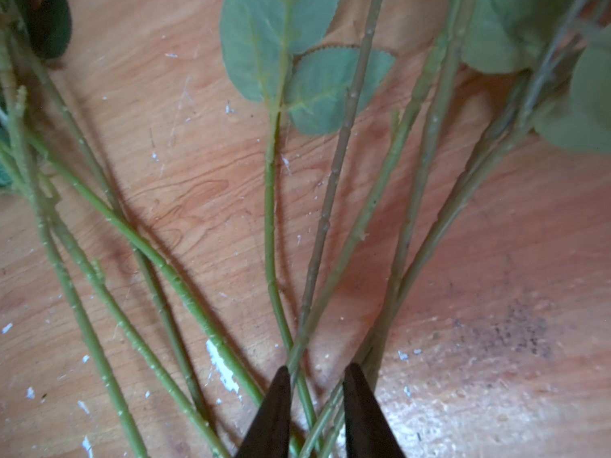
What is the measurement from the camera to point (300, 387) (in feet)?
0.43

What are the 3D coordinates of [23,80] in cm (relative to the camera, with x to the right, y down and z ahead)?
(-17.9, -8.9, 18.0)

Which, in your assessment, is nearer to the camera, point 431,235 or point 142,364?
point 431,235

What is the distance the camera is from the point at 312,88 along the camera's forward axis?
0.423ft

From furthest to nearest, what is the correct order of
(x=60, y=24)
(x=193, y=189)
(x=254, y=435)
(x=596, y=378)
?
1. (x=60, y=24)
2. (x=193, y=189)
3. (x=596, y=378)
4. (x=254, y=435)

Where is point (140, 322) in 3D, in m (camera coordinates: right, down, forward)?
(-0.093, 0.049, 0.160)

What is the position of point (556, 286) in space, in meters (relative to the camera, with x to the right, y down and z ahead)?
(0.100, 0.021, 0.104)

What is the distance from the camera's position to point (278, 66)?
0.12m

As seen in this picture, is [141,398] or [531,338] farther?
[141,398]

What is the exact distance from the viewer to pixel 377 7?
12.5 centimetres

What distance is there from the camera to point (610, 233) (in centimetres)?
9.9

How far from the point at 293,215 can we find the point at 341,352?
0.07 m

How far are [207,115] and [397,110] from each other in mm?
100

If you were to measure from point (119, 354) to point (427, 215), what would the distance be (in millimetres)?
183

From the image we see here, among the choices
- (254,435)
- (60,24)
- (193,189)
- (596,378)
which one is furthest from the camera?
(60,24)

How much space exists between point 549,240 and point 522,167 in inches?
1.17

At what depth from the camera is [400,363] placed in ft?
0.40

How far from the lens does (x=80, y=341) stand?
0.17 metres

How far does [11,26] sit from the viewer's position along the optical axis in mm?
159

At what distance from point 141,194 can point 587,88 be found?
0.638ft

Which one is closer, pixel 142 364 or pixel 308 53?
pixel 308 53

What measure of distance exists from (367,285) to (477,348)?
0.167 feet

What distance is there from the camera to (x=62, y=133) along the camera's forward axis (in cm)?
17.9
